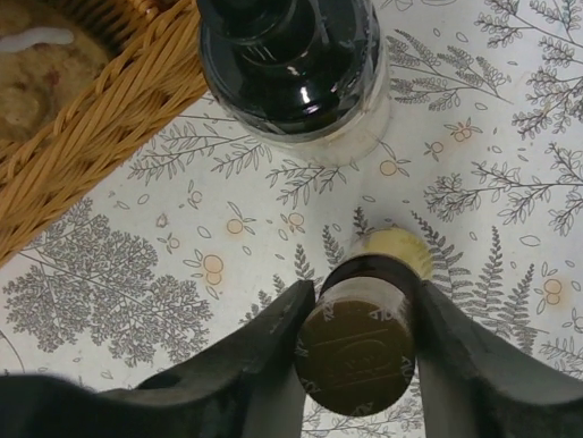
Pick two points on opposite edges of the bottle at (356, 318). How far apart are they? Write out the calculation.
True span ≈ 2.2 cm
Edges: (313, 311), (414, 329)
Apparent span = sqrt((414 - 313)^2 + (329 - 311)^2) = 103 px
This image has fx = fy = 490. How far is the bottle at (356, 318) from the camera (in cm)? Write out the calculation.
Depth = focal length * true span / apparent span = 490 * 2.2 / 103 = 10.5 cm
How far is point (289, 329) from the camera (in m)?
0.11
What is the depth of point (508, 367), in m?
0.08
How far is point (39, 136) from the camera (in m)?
0.21
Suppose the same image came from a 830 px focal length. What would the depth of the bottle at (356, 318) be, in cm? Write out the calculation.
Depth = focal length * true span / apparent span = 830 * 2.2 / 103 = 17.7 cm
